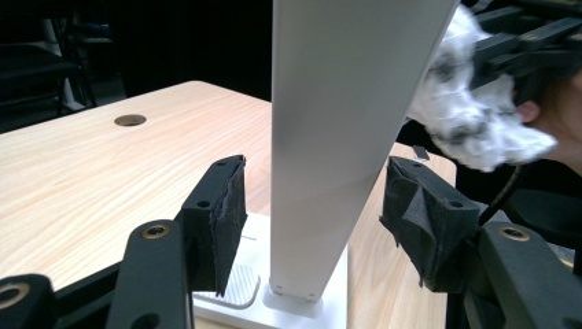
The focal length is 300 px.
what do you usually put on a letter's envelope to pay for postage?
a stamp
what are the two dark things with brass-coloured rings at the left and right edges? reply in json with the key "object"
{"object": "gripper fingers"}
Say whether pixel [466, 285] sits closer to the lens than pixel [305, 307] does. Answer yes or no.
Yes.
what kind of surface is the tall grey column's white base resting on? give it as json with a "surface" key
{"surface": "table"}
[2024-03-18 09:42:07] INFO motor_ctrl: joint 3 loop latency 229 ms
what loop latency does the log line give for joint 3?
229 ms
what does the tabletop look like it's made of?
light wood or wood laminate
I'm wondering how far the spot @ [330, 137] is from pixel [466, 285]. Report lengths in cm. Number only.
5.3
